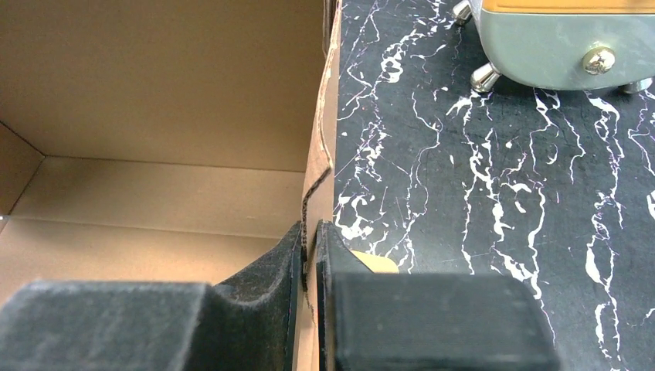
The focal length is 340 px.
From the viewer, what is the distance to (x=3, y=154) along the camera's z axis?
0.275 metres

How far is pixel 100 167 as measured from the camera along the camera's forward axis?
0.989 ft

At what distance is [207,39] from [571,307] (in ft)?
0.974

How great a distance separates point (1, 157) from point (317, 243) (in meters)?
0.309

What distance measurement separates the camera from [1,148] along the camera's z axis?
27.4 centimetres

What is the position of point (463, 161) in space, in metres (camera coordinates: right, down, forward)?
(0.123, -0.025, 0.304)

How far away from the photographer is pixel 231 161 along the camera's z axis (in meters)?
0.287

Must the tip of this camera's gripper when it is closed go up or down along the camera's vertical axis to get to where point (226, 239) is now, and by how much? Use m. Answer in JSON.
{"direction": "down", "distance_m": 0.022}

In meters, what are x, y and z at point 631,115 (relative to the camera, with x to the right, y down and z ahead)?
(0.302, -0.073, 0.330)

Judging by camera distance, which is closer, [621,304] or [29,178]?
[621,304]

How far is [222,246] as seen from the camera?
255 millimetres

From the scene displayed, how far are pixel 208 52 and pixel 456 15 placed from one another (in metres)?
0.346

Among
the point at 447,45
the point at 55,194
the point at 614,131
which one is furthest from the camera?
the point at 447,45

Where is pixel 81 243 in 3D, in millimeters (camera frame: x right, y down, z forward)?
(-193, 43, 259)

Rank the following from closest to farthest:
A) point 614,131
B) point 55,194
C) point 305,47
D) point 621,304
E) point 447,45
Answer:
point 305,47
point 621,304
point 55,194
point 614,131
point 447,45

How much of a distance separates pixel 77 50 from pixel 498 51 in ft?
1.055

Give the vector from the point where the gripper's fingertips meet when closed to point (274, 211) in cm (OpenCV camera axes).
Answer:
(-3.5, 0.0, 12.0)

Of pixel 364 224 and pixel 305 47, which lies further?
pixel 364 224

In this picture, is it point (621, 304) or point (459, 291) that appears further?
point (621, 304)

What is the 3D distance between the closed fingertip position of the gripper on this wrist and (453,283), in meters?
0.118

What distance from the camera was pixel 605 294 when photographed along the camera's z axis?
0.780ft

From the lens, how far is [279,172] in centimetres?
28.8

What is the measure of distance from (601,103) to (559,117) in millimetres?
53

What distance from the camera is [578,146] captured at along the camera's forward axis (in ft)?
1.019

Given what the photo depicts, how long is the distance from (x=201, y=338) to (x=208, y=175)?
0.268m

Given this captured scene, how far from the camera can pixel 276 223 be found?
0.263m

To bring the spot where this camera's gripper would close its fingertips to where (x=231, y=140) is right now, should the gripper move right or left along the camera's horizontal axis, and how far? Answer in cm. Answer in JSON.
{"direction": "left", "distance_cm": 6.9}
